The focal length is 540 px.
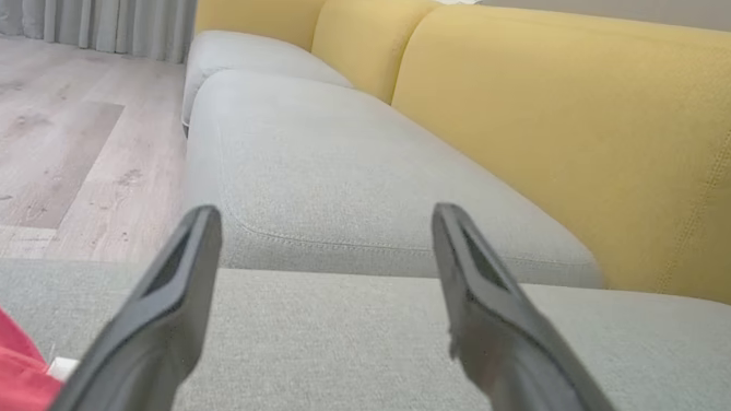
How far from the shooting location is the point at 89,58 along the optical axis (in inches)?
112.73

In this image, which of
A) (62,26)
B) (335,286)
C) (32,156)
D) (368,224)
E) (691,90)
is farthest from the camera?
(62,26)

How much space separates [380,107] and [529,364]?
1349mm

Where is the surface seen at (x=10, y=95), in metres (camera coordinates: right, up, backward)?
(-1.366, 0.422, -1.924)

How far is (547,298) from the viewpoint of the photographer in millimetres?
521

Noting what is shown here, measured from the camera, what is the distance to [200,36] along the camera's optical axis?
2375mm

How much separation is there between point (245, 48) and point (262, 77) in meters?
0.633

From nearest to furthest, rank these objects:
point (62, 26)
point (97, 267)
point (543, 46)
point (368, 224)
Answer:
1. point (97, 267)
2. point (368, 224)
3. point (543, 46)
4. point (62, 26)

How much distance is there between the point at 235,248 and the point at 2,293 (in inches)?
11.49

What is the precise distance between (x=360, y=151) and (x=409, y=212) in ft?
0.686

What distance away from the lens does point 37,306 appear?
322mm

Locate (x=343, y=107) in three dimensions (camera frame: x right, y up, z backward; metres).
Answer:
(-0.050, 0.224, -1.217)

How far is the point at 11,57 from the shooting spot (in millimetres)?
2495

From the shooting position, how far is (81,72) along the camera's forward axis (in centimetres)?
252.7

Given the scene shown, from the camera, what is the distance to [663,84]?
2.601 feet

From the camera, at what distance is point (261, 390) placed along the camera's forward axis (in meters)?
0.297

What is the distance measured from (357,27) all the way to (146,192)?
1.072m

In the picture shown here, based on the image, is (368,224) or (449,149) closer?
(368,224)

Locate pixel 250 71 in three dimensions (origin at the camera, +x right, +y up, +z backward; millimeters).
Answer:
(-325, 381, -1485)

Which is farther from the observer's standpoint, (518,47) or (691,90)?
(518,47)

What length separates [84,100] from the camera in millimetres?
2095

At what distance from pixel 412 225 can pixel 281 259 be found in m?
0.179
